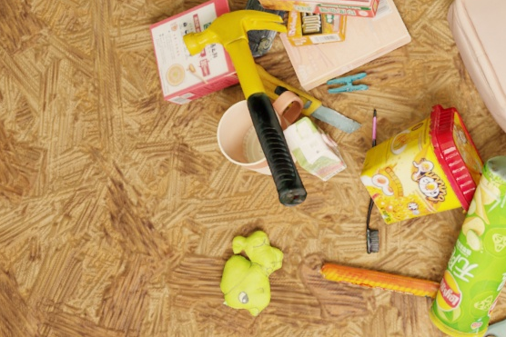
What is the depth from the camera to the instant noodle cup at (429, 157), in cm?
100.8
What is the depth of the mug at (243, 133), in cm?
107.1
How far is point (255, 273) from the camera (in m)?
1.07
